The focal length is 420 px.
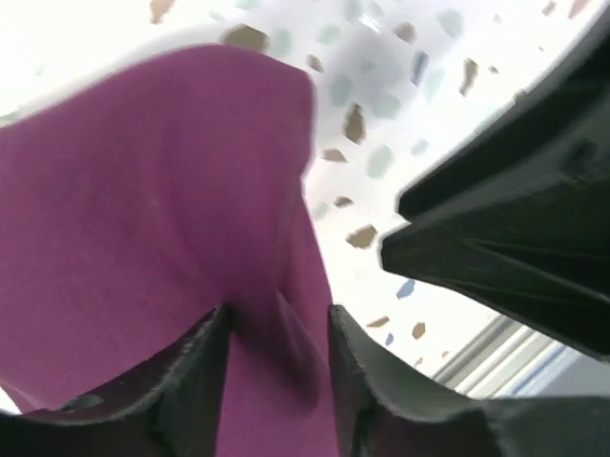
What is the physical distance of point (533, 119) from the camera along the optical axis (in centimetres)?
13.0

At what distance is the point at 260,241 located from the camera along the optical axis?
134 mm

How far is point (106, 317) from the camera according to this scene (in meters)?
0.15

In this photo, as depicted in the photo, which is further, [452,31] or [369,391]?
[452,31]

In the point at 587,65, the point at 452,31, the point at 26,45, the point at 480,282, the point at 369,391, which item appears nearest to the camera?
the point at 369,391

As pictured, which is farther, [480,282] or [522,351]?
[522,351]

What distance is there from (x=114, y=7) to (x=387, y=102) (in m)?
0.14

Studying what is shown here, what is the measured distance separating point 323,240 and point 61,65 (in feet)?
0.51

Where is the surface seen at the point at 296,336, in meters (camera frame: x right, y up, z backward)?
(-0.003, -0.036, -0.141)

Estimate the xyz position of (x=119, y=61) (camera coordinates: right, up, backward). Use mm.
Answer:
(-79, 71, -180)

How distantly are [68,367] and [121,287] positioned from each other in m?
0.04

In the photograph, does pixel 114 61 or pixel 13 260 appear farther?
pixel 114 61

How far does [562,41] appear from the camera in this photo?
254 mm

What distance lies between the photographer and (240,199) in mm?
135

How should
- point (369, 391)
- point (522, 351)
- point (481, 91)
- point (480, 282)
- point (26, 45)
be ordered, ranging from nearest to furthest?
point (369, 391)
point (480, 282)
point (26, 45)
point (481, 91)
point (522, 351)

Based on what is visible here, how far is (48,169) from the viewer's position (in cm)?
14.2

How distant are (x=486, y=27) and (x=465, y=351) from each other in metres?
0.24

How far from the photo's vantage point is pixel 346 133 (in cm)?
22.9

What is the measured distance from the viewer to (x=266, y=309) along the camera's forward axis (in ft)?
0.45

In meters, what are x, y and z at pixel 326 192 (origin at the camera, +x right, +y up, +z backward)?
(0.012, 0.020, -0.238)

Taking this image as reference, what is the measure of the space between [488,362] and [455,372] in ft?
0.11

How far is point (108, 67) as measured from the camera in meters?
0.18

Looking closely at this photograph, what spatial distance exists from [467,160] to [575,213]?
0.05 m
